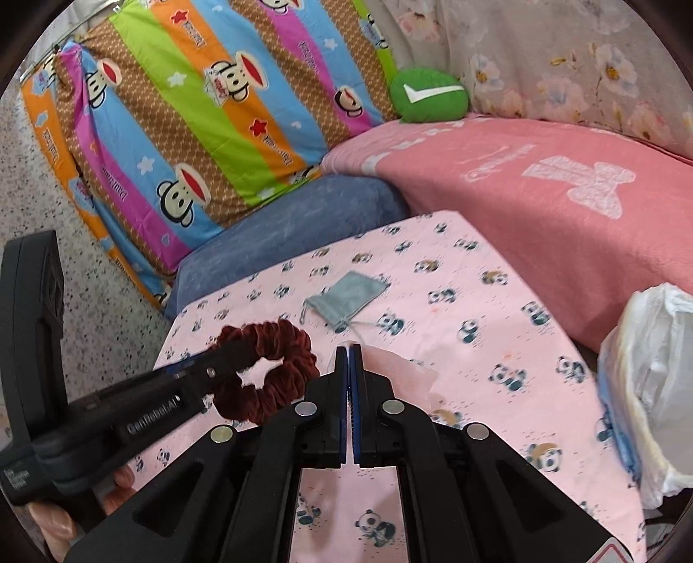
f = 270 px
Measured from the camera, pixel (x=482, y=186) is 42.1 centimetres away.
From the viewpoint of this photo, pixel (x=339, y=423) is 7.7 centimetres away.
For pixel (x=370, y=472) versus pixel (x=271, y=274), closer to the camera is pixel (x=370, y=472).
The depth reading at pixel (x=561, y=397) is 17.0 centimetres.
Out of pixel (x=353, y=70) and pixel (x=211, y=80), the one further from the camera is pixel (x=353, y=70).
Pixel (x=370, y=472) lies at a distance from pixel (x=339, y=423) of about 16.7 centimetres.
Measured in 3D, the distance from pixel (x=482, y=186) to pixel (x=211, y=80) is 87.8 centimetres.
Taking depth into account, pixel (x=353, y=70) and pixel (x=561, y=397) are 120.7 centimetres apart.
